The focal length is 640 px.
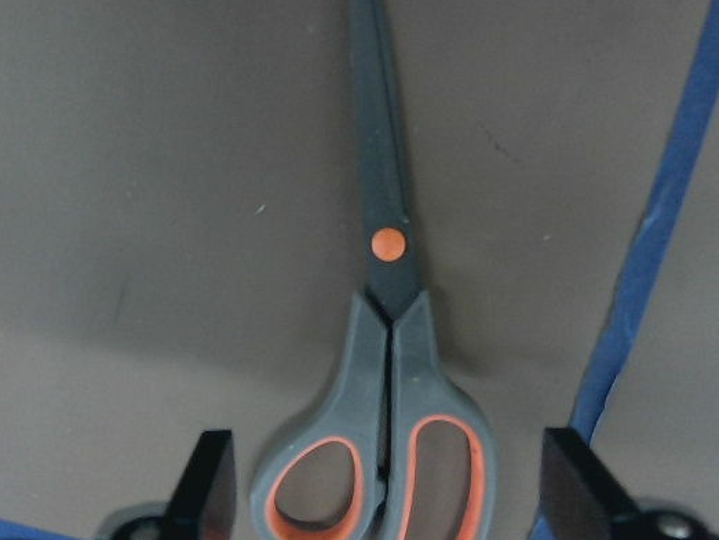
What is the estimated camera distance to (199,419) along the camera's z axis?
21.4cm

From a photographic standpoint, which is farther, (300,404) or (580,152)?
(300,404)

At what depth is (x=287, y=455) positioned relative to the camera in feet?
0.674

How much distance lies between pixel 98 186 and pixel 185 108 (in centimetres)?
3.8

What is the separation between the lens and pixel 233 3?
19.0 cm

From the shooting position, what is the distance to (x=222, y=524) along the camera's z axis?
0.131 metres

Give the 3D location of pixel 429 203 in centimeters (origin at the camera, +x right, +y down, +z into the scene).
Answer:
(2.1, -2.1, 19.8)

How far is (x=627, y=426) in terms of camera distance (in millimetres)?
209

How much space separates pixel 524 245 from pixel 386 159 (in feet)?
0.166

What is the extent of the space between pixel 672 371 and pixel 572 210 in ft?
0.202

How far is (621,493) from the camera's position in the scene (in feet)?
0.401

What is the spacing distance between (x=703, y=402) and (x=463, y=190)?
0.337 ft

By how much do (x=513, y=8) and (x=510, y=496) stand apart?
15.5 cm

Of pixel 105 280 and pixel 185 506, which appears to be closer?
pixel 185 506

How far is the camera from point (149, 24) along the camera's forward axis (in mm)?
191

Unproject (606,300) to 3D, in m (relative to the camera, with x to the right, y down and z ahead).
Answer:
(0.077, 0.010, 0.202)

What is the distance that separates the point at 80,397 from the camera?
214mm

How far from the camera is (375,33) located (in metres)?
0.185

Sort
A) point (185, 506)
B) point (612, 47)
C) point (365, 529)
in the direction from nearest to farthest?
point (185, 506), point (612, 47), point (365, 529)

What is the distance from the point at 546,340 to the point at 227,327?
0.337 ft

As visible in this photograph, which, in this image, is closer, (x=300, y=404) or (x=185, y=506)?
(x=185, y=506)

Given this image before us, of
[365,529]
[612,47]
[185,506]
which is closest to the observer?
[185,506]

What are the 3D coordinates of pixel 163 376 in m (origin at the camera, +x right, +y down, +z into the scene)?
(-0.066, 0.036, 0.212)
